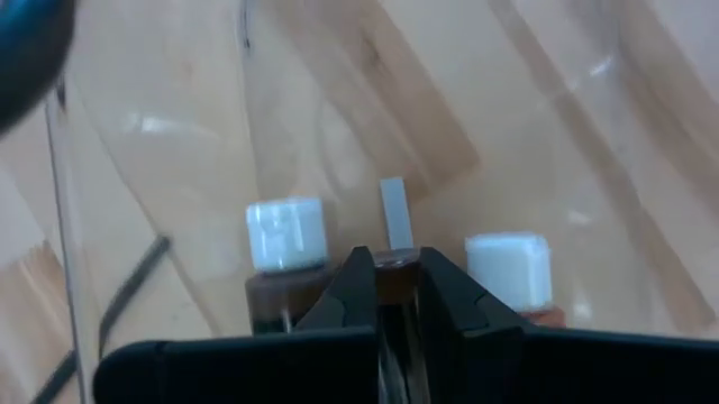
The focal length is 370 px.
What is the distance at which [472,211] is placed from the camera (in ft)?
0.463

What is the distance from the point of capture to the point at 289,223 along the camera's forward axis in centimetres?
11.4

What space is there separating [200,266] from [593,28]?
0.181 metres

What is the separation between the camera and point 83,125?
15.4cm

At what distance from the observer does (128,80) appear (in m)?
0.152

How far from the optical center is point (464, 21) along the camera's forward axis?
0.141 meters

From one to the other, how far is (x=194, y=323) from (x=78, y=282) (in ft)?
0.181

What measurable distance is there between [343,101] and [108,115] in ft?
0.331

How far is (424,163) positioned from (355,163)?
0.088 ft

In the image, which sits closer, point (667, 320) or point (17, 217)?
point (667, 320)

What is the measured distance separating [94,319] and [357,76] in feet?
0.496

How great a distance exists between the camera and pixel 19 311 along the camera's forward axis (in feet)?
0.516

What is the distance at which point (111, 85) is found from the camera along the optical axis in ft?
0.502

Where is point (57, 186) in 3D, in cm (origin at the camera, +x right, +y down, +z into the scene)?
(-13.1, -0.8, 15.5)

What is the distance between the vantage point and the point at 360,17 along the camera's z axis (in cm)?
14.4

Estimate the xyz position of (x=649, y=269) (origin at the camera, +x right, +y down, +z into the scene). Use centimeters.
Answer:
(10.8, 2.4, 13.5)

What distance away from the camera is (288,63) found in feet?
0.481

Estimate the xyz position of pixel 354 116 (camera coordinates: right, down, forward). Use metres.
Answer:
(-0.003, -0.035, 0.145)

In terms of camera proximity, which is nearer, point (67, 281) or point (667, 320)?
point (667, 320)

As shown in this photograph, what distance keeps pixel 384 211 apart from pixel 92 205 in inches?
4.91
